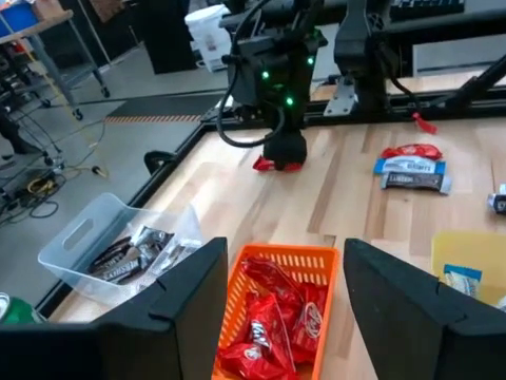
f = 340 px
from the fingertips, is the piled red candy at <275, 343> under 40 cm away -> Yep
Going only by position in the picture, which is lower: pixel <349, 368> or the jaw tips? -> Pixel <349, 368>
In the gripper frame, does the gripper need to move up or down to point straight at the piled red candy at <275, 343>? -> Down
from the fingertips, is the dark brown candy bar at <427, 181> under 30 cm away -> Nope
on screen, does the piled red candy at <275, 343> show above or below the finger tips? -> Below
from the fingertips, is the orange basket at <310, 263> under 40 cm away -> Yep
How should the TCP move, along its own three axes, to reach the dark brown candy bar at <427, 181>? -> Right 22.3 cm, down 8.7 cm and forward 34.7 cm
